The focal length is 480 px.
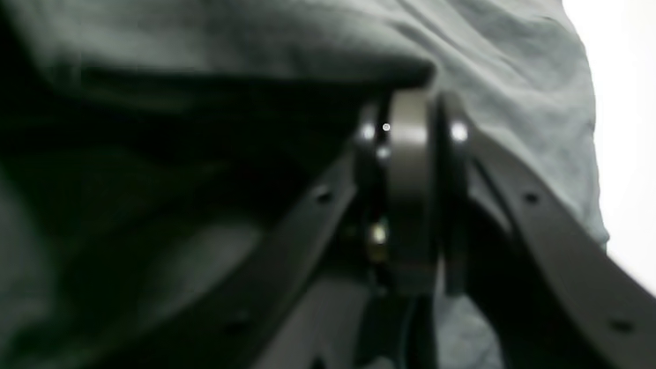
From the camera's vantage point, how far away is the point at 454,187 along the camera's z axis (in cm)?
9.1

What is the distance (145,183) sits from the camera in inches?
5.86

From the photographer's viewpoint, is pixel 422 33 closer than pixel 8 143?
No

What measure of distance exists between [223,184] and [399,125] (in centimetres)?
7.4

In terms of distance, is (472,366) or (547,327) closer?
(547,327)

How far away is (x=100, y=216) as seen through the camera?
14.4cm

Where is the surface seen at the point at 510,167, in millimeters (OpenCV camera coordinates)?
(35, -3, 87)

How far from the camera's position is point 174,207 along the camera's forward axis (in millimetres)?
149

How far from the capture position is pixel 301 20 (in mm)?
122

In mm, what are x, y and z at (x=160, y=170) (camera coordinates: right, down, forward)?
(-46, -4, 150)

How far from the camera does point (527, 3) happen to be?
262 millimetres

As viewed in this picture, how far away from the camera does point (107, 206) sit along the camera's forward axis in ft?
0.475

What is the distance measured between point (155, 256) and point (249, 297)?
0.279 ft

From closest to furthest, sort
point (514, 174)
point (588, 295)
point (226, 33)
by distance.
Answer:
point (588, 295), point (514, 174), point (226, 33)

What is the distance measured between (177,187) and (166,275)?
25mm

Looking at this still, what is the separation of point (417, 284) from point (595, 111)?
21.8 cm

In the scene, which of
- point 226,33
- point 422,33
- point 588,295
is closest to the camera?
point 588,295

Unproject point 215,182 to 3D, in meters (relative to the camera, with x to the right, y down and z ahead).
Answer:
(-0.032, -0.001, 0.153)

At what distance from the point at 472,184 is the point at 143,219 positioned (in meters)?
0.097

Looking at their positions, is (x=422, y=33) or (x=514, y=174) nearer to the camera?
(x=514, y=174)

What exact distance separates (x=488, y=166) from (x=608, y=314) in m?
0.039

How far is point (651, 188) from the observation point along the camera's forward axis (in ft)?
0.878

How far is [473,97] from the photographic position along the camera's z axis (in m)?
0.225
